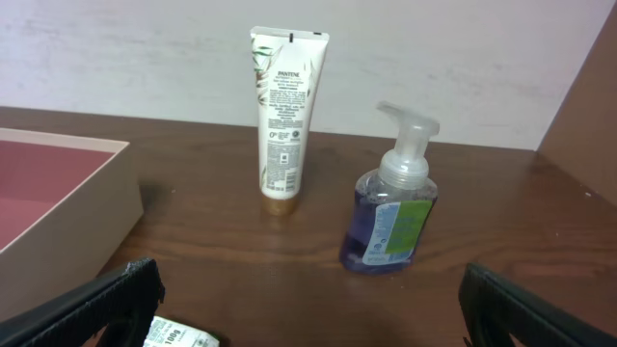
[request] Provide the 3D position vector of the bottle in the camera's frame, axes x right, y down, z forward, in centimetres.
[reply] (7.8, 1.4, 27.2)
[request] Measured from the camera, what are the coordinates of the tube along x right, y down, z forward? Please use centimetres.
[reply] (-1.7, -11.9, 30.4)
